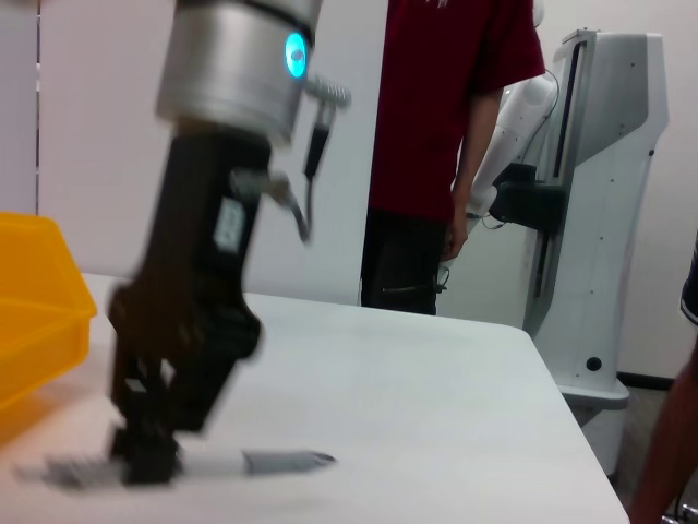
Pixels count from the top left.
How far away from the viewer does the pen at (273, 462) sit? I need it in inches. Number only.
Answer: 15.9
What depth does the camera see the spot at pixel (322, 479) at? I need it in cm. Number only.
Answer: 38.9
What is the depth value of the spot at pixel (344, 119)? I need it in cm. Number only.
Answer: 76.1
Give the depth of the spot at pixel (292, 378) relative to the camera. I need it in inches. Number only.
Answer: 21.2
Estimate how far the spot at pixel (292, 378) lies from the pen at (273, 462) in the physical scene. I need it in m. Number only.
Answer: 0.137
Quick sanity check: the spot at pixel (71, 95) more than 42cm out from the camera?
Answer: Yes
